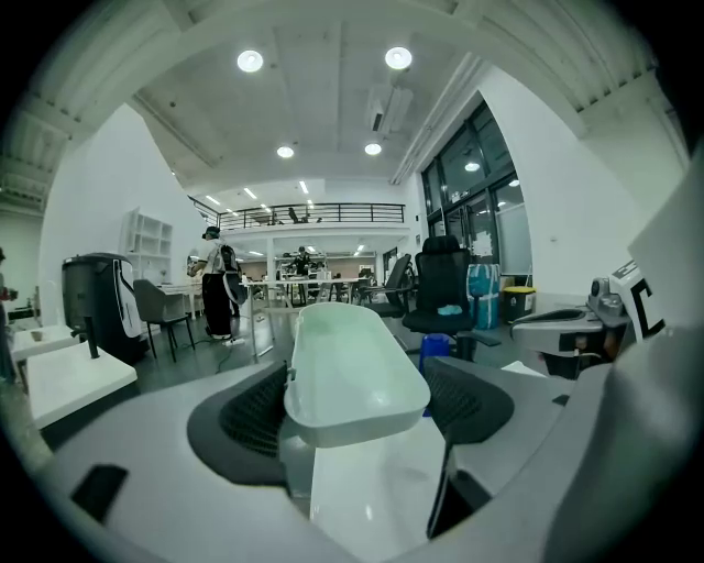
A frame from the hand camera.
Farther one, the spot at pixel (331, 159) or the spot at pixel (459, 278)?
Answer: the spot at pixel (331, 159)
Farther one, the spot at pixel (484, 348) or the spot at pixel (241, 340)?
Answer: the spot at pixel (241, 340)
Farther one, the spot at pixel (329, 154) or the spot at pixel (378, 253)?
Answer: the spot at pixel (378, 253)
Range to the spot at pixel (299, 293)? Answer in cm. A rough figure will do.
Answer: 453 centimeters
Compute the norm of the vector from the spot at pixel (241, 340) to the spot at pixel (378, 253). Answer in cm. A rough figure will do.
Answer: 689 centimeters
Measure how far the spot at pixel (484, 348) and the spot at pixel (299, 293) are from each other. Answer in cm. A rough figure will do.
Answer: 426 centimeters
